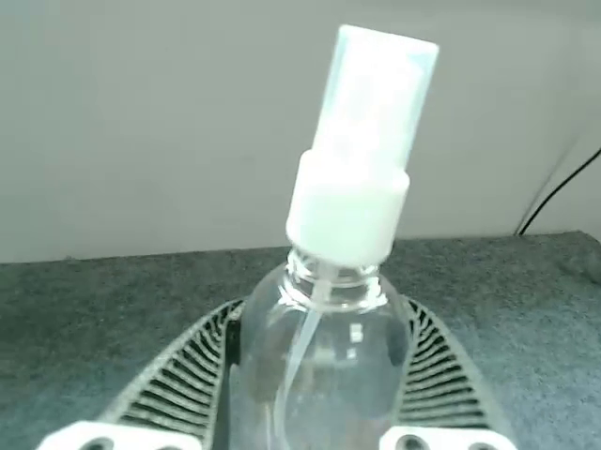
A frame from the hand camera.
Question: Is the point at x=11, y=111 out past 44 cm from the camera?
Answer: No

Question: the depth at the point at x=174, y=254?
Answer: 35.5 cm

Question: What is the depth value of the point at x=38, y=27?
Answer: 24.0 cm

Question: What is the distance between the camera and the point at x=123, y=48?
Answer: 25.6 cm

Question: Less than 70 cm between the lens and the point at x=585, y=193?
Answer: Yes

